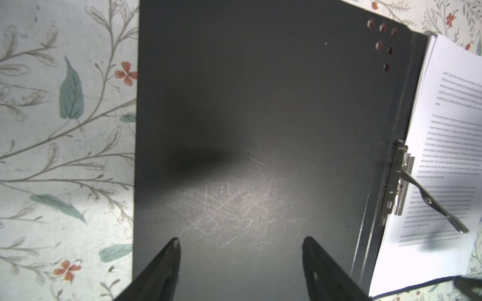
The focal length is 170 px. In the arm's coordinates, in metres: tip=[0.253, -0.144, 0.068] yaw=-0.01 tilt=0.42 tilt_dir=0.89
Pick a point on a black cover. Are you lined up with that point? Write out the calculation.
Black cover: at (273, 108)
Going straight down, the gripper lands at: (222, 204)
Offset right in the picture ≈ 0.045 m
Offset up in the picture ≈ 0.076 m
Picture right, in the arm's axes = (cos(yaw), sin(yaw)) = (cos(-0.01), sin(-0.01)) = (1.000, -0.010)
Picture up, in the arm's axes = (-sin(yaw), cos(yaw)) = (0.010, 1.000)
Move = offset right × picture right + offset up × picture up = 0.045 × (1.000, -0.010) + 0.076 × (0.010, 1.000) = (0.046, 0.076) m
Target = tip + move = (0.253, -0.144) + (0.046, 0.076) = (0.299, -0.068) m
Distance to move = √(0.046² + 0.076²) = 0.089 m
Lined up (within 0.02 m)? 0.089 ≥ 0.02, so no
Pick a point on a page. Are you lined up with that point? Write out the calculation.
Page: at (424, 253)
Going straight down, the gripper lands at: (222, 204)
Offset right in the picture ≈ 0.298 m
Offset up in the picture ≈ -0.111 m
Picture right, in the arm's axes = (cos(yaw), sin(yaw)) = (cos(-0.01), sin(-0.01)) = (1.000, -0.010)
Picture up, in the arm's axes = (-sin(yaw), cos(yaw)) = (0.010, 1.000)
Move = offset right × picture right + offset up × picture up = 0.298 × (1.000, -0.010) + (-0.111) × (0.010, 1.000) = (0.297, -0.114) m
Target = tip + move = (0.253, -0.144) + (0.297, -0.114) = (0.550, -0.258) m
Distance to move = √(0.297² + (-0.114)²) = 0.318 m
Lined up (within 0.02 m)? 0.318 ≥ 0.02, so no
